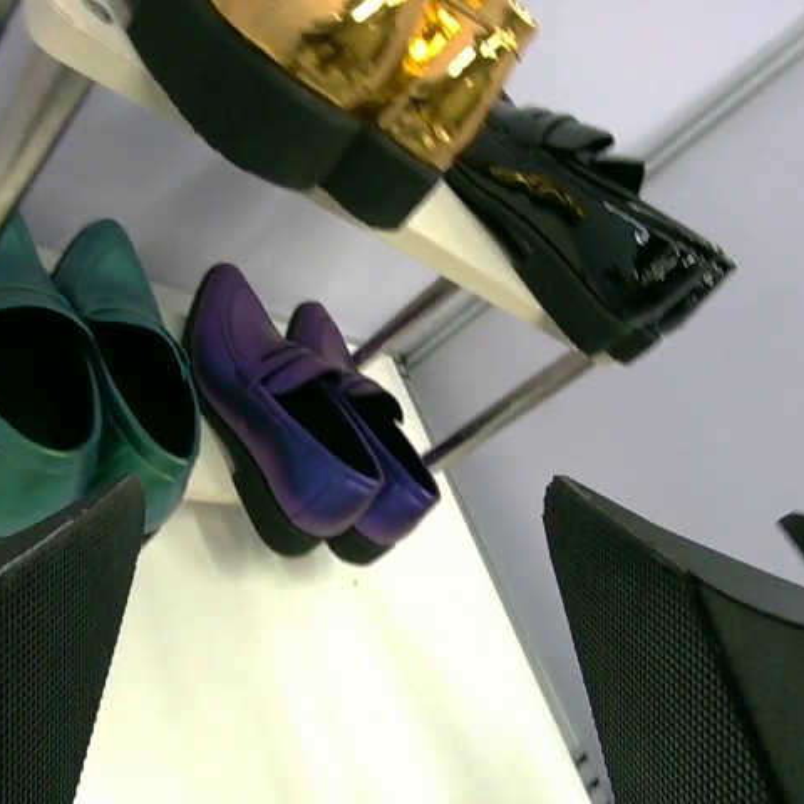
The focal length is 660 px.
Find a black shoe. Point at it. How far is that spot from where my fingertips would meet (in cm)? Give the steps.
Where the fingertips would meet: pixel (341, 486), depth ≈ 14.9 cm
Black shoe: pixel (617, 272), depth ≈ 43.1 cm
Forward = object depth - fingertip depth = 43.1 - 14.9 = 28.2 cm
Right of the fingertips ≈ 17.5 cm
Down from the fingertips ≈ -10.6 cm
Straight-line distance = √(forward² + right² + down²) = √(28.2² + 17.5² + (-10.6)²) = 34.8 cm
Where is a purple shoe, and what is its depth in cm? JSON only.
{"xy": [305, 468], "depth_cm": 52.4}
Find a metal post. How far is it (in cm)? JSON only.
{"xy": [565, 369], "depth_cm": 57.0}
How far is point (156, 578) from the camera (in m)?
0.53
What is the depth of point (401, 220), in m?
0.31
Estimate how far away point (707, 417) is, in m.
0.84
